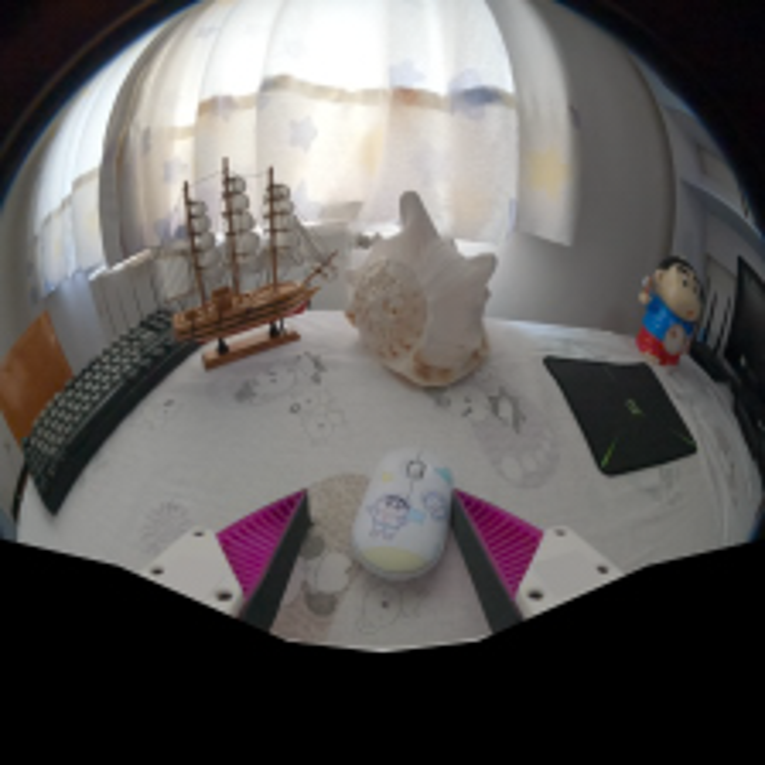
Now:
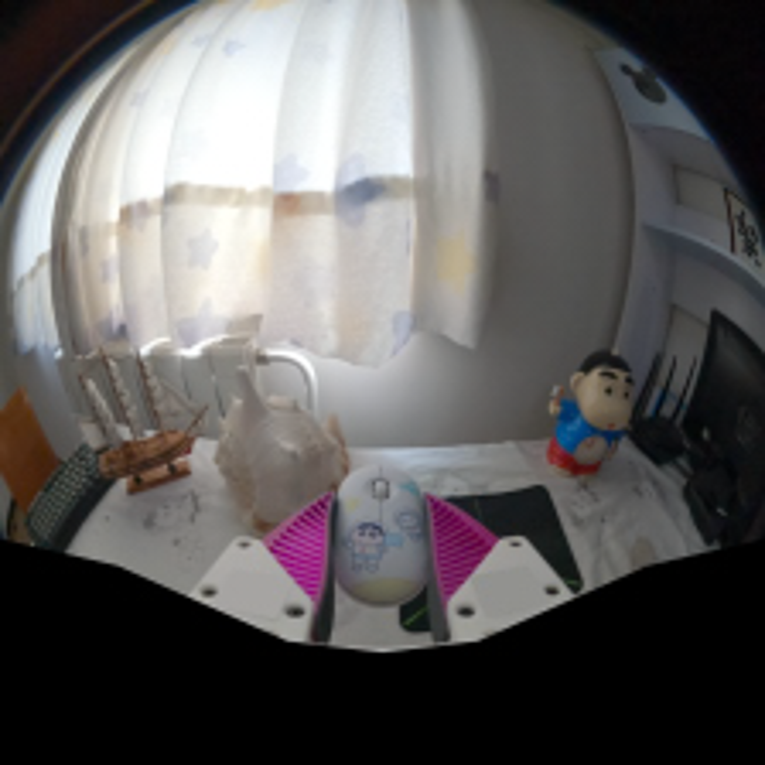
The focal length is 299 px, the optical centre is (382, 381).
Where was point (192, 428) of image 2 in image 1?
[315, 277]
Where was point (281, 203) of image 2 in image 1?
[400, 95]
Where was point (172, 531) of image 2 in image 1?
[285, 396]
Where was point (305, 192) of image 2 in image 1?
[423, 90]
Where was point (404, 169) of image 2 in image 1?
[510, 88]
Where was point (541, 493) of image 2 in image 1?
[645, 369]
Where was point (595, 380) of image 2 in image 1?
[674, 274]
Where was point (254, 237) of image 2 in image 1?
[356, 129]
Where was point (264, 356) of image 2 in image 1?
[367, 239]
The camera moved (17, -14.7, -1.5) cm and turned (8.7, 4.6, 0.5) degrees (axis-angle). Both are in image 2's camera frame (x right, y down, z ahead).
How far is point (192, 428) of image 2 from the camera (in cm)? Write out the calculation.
Same point in image 1: (315, 277)
Lens distortion: too large to triangulate
Depth: about 38.6 cm
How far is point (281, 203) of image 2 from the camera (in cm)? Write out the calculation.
Same point in image 1: (400, 95)
Lens distortion: too large to triangulate
Depth: about 42.2 cm
